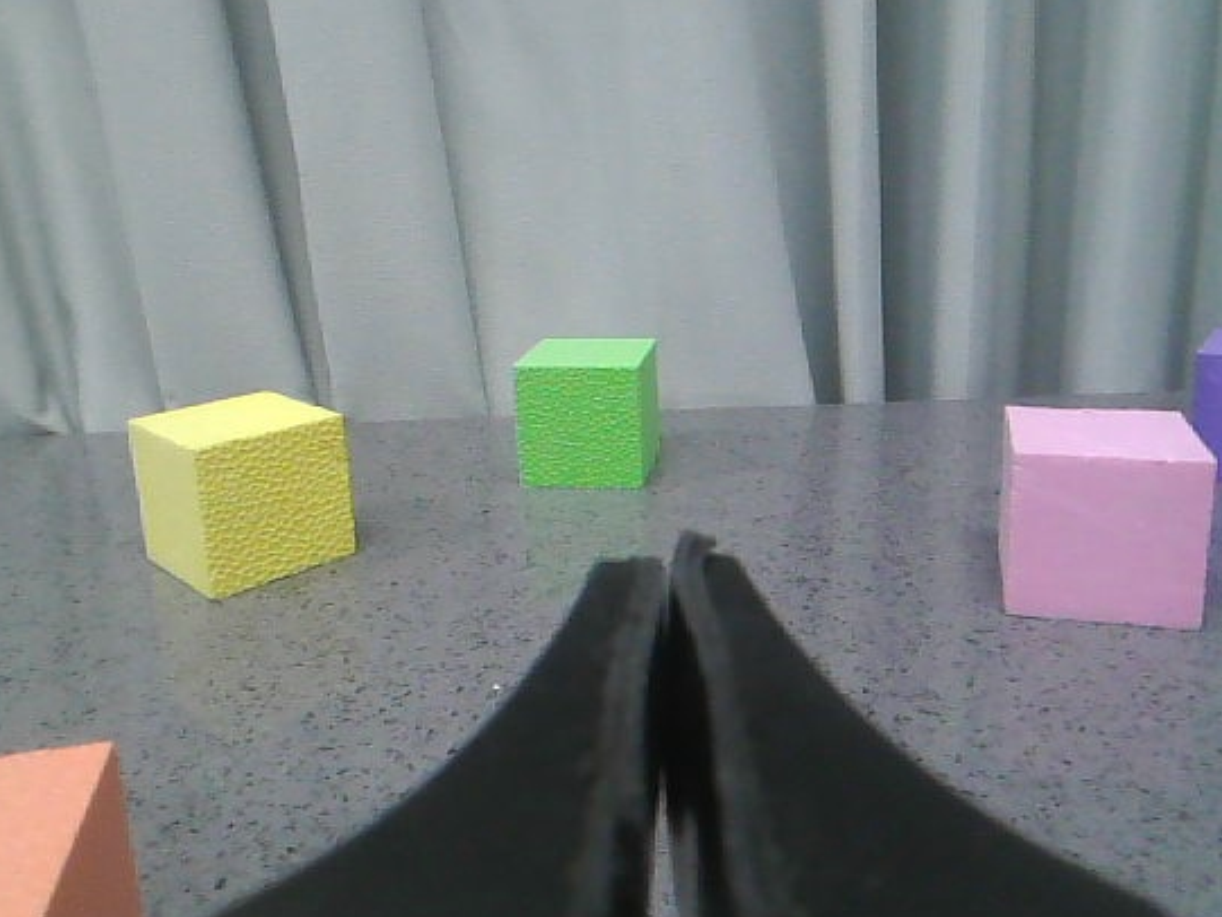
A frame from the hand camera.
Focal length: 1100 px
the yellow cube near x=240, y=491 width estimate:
8.7 centimetres
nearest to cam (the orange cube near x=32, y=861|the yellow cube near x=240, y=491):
the orange cube
